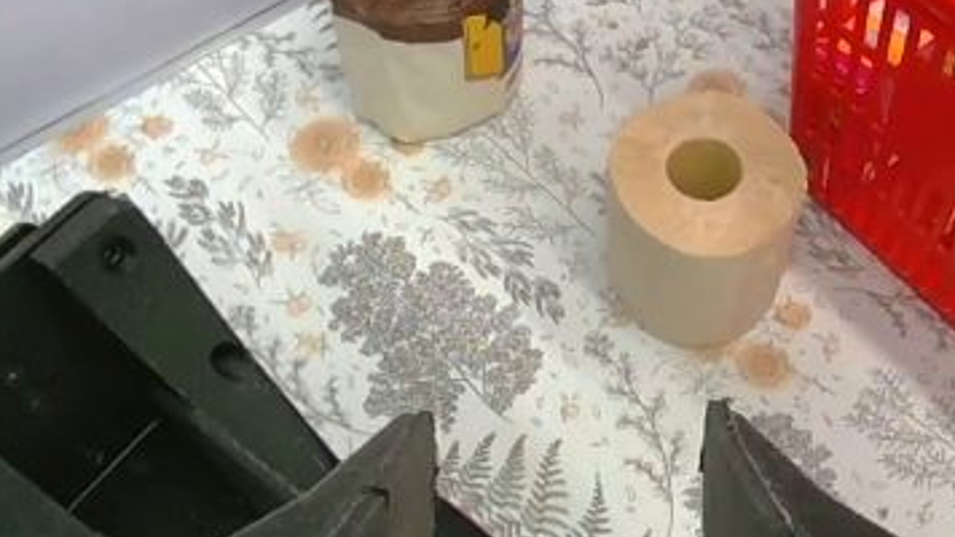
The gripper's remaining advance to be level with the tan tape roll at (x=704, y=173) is 34 cm.
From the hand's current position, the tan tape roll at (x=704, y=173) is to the right.
